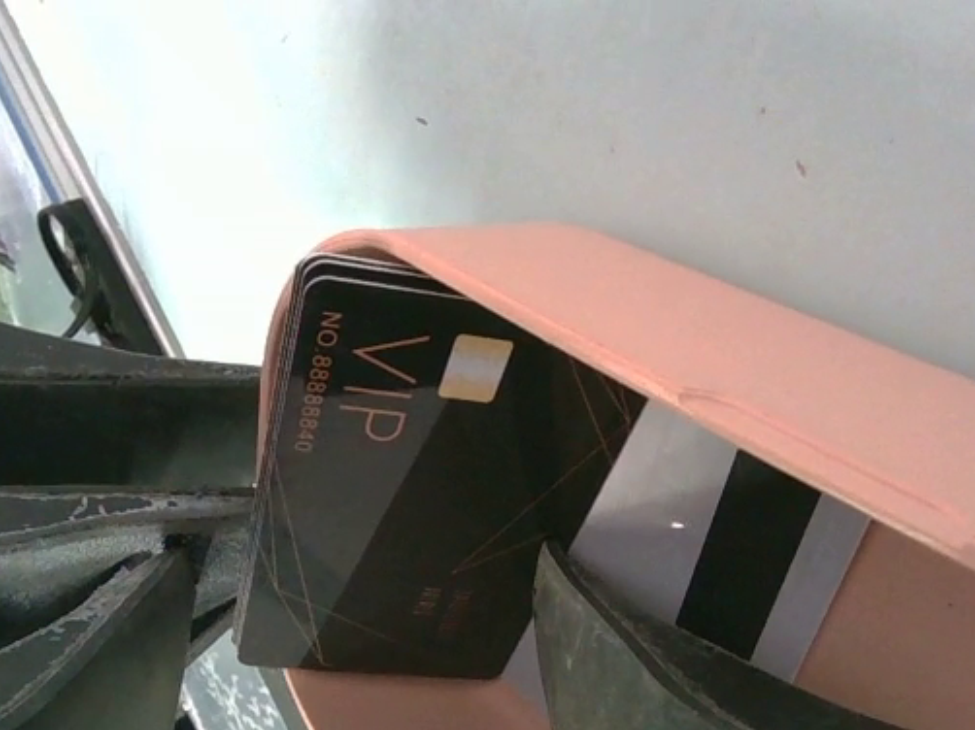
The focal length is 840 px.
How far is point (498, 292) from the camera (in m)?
0.096
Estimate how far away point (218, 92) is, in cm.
23.0
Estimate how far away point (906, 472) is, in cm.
6.8
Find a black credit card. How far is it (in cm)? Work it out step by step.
Location: (445, 431)
Opposite edges: (263, 456), (594, 496)
Span in the image = sqrt((594 - 263)^2 + (496 - 456)^2) = 333 px
Real span: about 5.3 cm
Distance from the camera = focal length * real span / span in the image = 840 * 5.3 / 333 = 13.4 cm
